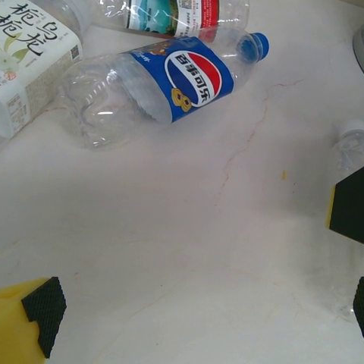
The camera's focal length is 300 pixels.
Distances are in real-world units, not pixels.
1. The spot at (x=131, y=143) from the spot at (x=254, y=255), distance?
0.137 meters
2. The spot at (x=301, y=108) from the spot at (x=243, y=24), distance?
0.115 meters
3. The spot at (x=256, y=177) from the spot at (x=243, y=233), distance?
0.059 meters
